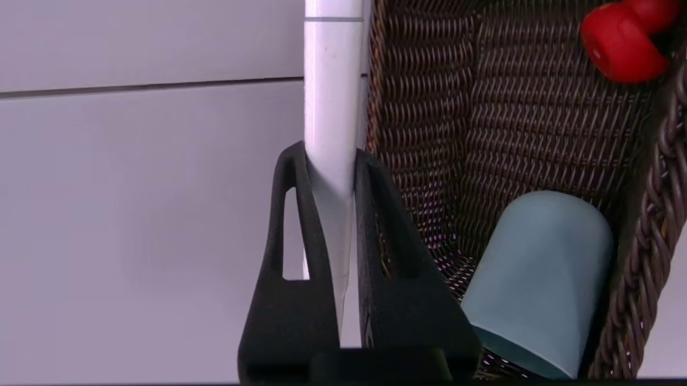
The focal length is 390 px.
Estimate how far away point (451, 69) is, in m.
0.328
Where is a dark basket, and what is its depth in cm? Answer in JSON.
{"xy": [419, 72], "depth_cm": 31.5}
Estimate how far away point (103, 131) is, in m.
0.238
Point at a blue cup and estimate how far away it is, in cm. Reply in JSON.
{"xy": [541, 279], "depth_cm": 23.1}
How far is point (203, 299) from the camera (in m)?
0.322
